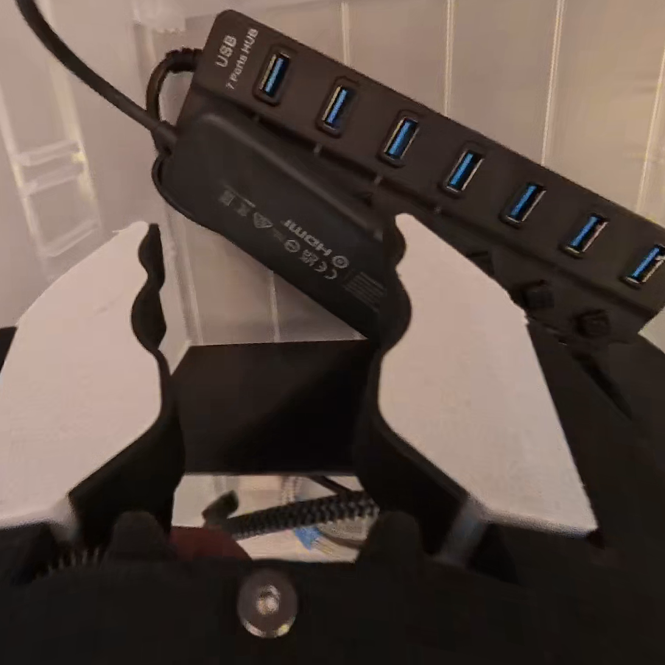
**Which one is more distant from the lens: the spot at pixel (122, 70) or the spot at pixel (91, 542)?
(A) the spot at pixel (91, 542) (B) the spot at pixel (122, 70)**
(B) the spot at pixel (122, 70)

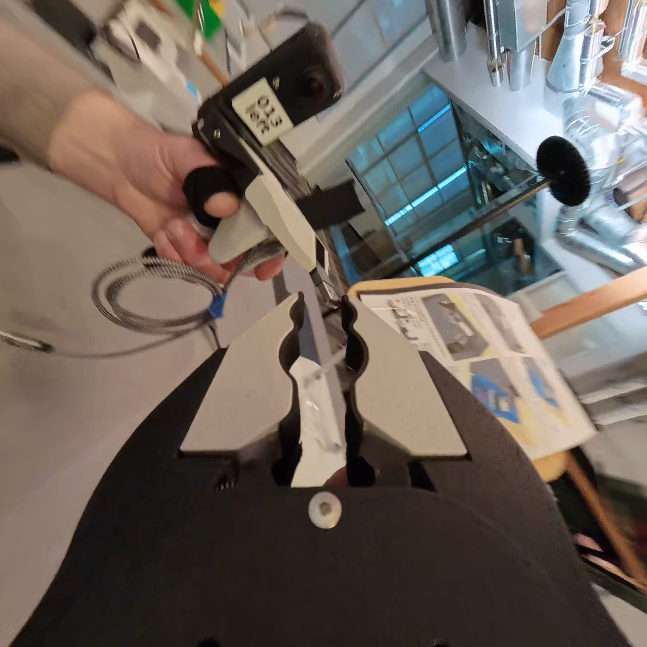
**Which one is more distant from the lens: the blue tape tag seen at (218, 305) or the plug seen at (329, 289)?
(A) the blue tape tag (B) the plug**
(A) the blue tape tag

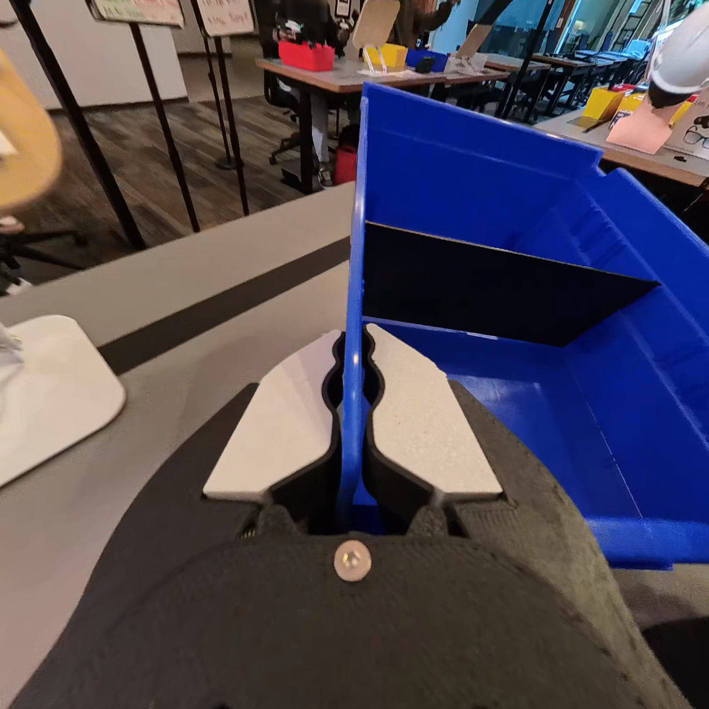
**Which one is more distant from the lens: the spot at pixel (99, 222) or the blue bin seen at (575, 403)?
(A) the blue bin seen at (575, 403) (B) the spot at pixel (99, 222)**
(B) the spot at pixel (99, 222)

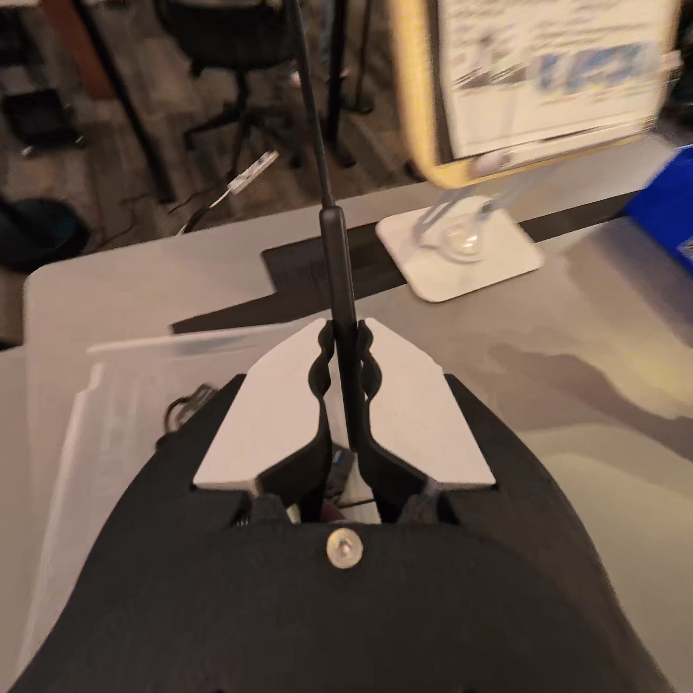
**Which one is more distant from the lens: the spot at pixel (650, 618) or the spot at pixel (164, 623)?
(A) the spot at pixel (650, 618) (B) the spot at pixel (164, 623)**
(A) the spot at pixel (650, 618)

